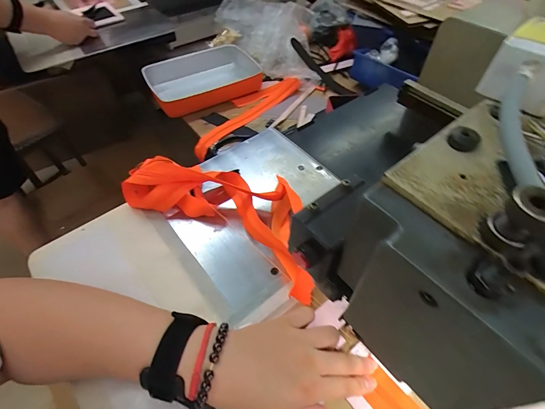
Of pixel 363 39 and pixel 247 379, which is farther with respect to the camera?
pixel 363 39

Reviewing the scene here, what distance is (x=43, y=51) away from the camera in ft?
2.429

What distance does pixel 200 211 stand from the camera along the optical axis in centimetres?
41.9

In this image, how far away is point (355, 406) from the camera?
289 millimetres

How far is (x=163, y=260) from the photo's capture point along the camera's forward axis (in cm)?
38.7

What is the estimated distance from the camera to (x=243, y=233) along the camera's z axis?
1.335ft

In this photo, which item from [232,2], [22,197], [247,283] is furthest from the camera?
[22,197]

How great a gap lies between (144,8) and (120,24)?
9.8 cm

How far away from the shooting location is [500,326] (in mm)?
116

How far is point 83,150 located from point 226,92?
3.832 feet

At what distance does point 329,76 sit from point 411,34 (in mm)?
213

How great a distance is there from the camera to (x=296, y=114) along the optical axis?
723 millimetres

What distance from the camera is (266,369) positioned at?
0.245 meters

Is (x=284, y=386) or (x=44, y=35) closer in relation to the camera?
(x=284, y=386)

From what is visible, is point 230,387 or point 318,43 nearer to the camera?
point 230,387

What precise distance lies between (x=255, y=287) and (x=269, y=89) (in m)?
0.572

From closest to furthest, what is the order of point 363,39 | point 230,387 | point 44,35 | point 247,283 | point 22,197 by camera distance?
point 230,387 → point 247,283 → point 44,35 → point 363,39 → point 22,197

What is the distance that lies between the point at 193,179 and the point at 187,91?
0.480m

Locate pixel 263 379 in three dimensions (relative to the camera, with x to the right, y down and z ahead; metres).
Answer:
(-0.007, 0.139, 0.240)

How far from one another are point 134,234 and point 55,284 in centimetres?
11.8

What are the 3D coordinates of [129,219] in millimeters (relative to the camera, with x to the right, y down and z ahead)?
(-202, 21, 427)

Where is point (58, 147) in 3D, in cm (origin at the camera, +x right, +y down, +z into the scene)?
(-97.1, -26.0, 137.5)

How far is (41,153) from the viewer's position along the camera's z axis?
1345 mm
